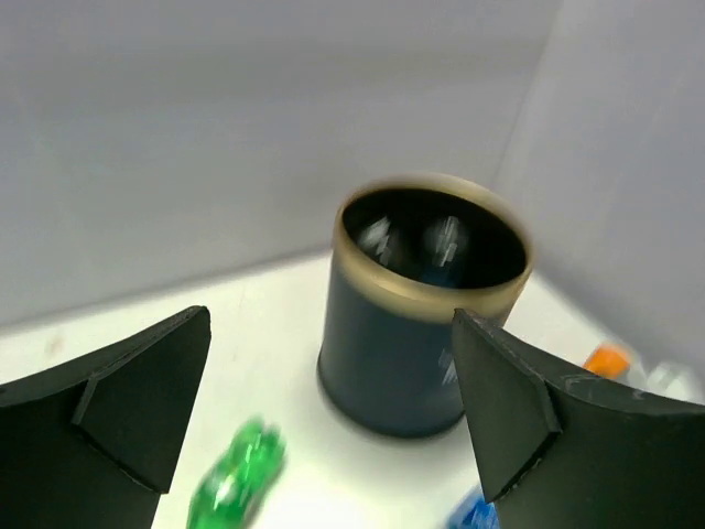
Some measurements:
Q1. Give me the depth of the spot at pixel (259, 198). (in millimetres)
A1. 717 mm or so.

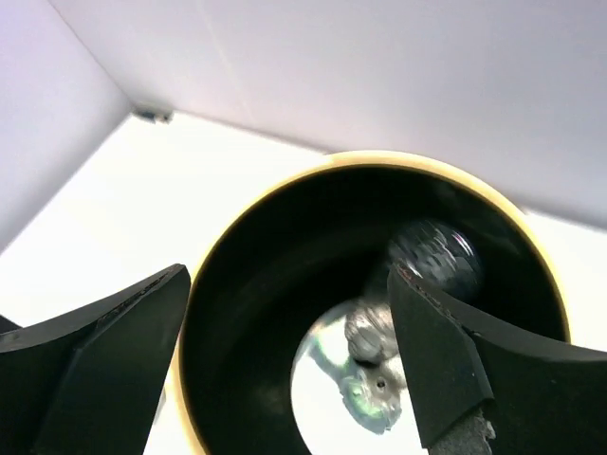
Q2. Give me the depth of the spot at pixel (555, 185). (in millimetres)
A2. 447 mm or so.

